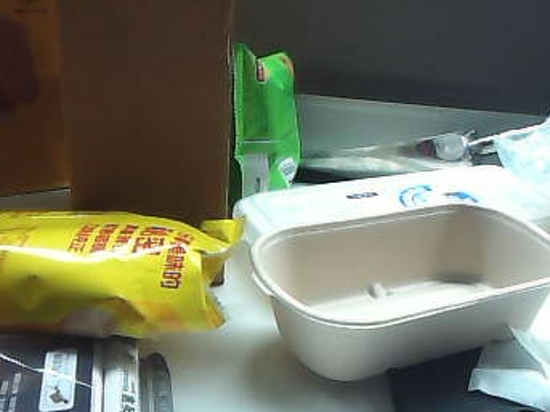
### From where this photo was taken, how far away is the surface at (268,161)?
562mm.

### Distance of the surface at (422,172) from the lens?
605mm.

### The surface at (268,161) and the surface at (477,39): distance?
277mm.

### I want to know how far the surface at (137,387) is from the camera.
341mm.

